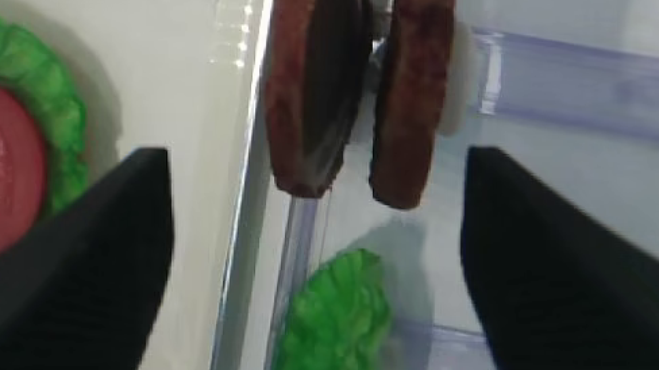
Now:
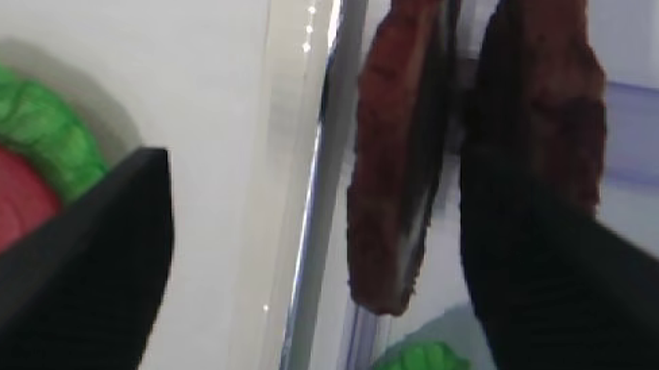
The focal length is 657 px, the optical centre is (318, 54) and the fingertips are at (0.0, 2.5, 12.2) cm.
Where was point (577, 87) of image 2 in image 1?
out of view
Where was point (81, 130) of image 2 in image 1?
[58, 66]
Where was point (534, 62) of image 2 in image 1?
out of view
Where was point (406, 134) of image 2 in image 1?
[306, 33]
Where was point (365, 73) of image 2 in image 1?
out of view
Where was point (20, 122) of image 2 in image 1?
[7, 60]
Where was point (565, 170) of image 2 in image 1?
[422, 58]
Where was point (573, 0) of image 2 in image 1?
out of view
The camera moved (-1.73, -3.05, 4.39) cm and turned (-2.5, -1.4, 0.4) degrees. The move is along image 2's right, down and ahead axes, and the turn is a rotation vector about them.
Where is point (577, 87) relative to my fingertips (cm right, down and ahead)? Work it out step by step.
Match in image 1: out of view, so can't triangulate
Depth ~ 13.5 cm
Right of the camera = (x - centre x) * depth / focal length = (577 - 318) * 13.5 / 657 = 5.3 cm
Down from the camera = (y - centre y) * depth / focal length = (87 - 54) * 13.5 / 657 = 0.7 cm
Offset = (right, down, depth) - fingertips = (5.3, 0.7, 13.5) - (0.0, 2.5, 12.2) = (5.3, -1.8, 1.3) cm
Between the fingers? no
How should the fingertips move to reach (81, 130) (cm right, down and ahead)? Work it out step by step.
Match in image 1: (58, 66)
Lens distortion: small
Corrected for the turn = (58, 66) rotated by (2.5, 1.4, -0.4) degrees = (76, 39)
Parallax in y = 39 - 130 = -91 px
Pixels from centre = 39 - 54 = -15 px
Depth = (focal length * move down - pixels from centre * move ahead) / parallax = (657 * (-3.05) - (-15) * 4.39) / (-91) = (-2003.85 - (-65.85)) / (-91) = -1938 / (-91) = 21.3 cm
Right of the camera = (x - centre x) * depth / focal length = (81 - 318) * 21.3 / 657 = -7.7 cm
Down from the camera = (y - centre y) * depth / focal length = (130 - 54) * 21.3 / 657 = 2.5 cm
Offset = (right, down, depth) - fingertips = (-7.7, 2.5, 21.3) - (0.0, 2.5, 12.2) = (-7.7, 0.0, 9.1) cm
Between the fingers? no
